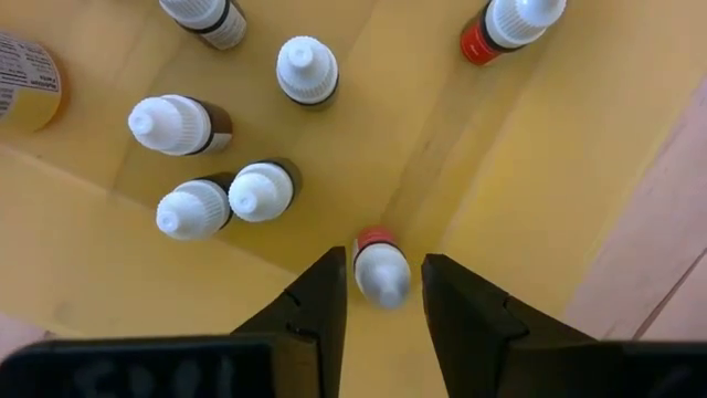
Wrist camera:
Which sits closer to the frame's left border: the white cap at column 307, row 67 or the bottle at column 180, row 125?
The bottle

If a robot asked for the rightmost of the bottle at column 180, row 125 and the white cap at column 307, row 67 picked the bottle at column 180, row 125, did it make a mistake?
Yes

